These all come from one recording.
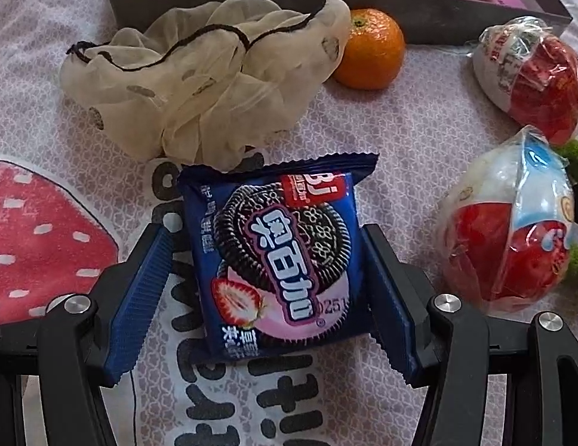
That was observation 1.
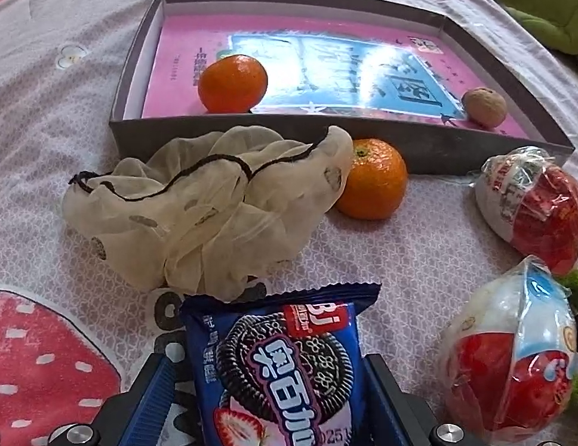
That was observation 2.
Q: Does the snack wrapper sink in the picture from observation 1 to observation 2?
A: yes
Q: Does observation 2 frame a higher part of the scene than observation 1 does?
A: yes
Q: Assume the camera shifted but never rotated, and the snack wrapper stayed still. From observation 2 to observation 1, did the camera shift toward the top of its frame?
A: no
